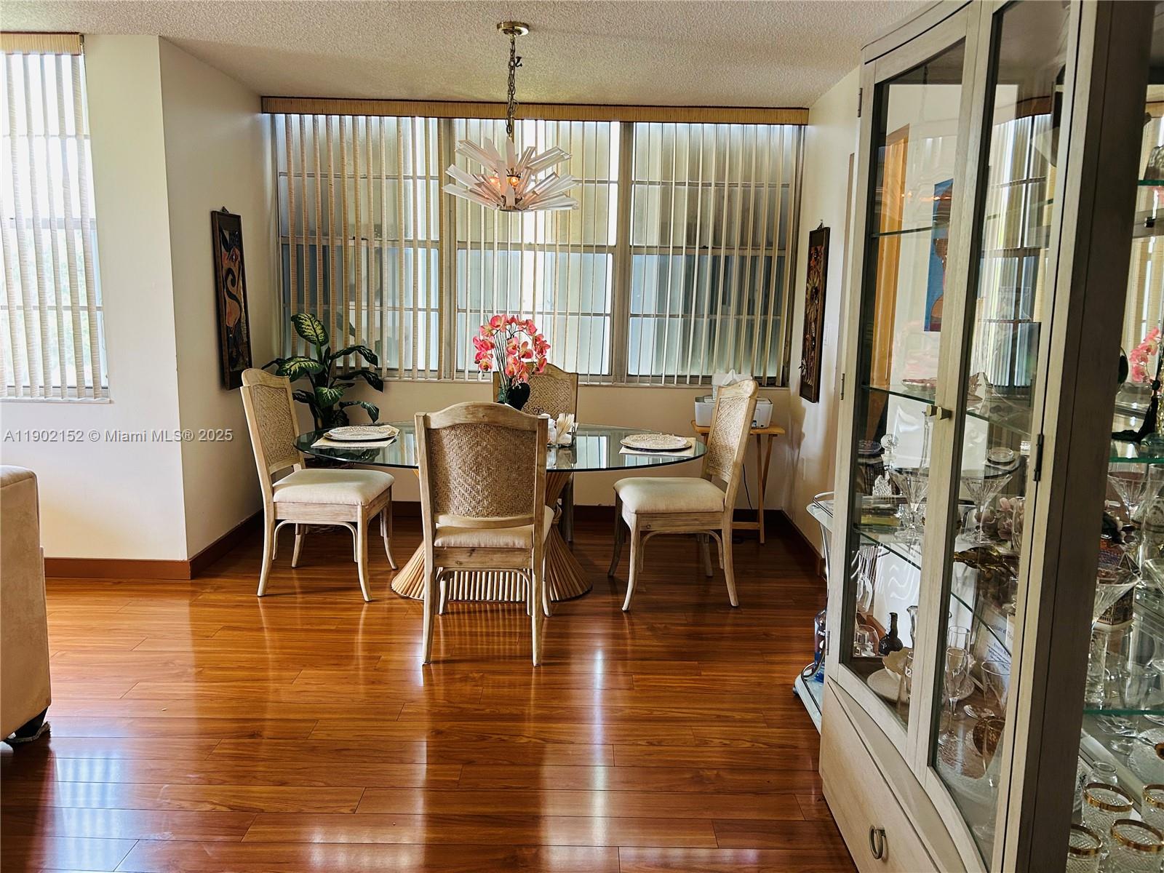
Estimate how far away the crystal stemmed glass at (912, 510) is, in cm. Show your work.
Opposite edges: (905, 468), (916, 543)
True size ~ 19.4 cm
Size in pixels = sqrt((916 - 905)**2 + (543 - 468)**2) = 76 px
Focal length ~ 870 px
Distance = focal length * true size / size in pixels = 870 * 19.4 / 76 = 222.1 cm
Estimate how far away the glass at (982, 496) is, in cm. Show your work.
Opposite edges: (979, 468), (979, 542)
True size ~ 19.7 cm
Size in pixels = 542 - 468 = 74 px
Distance = focal length * true size / size in pixels = 870 * 19.7 / 74 = 231.6 cm
